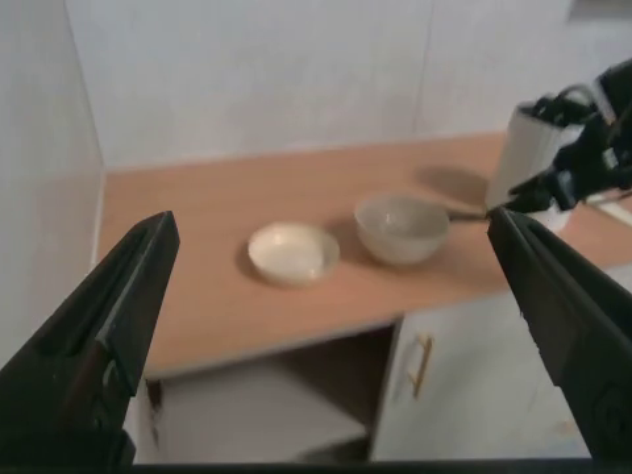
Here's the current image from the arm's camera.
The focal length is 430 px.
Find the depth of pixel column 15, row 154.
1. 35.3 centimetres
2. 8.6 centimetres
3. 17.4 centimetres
1.
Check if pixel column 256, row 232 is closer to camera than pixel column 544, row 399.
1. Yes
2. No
1.
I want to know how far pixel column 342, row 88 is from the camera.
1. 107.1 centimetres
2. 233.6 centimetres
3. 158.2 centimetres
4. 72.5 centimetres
1.
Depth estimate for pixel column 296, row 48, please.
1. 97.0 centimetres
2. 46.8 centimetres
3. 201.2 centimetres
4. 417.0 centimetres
1.
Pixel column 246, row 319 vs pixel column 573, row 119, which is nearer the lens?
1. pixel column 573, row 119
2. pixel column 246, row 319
2.
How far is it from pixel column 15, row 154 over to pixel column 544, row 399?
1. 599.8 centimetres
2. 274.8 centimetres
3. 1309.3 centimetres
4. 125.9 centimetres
4.
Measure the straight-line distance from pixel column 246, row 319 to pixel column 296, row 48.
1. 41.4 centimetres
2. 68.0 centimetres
2.
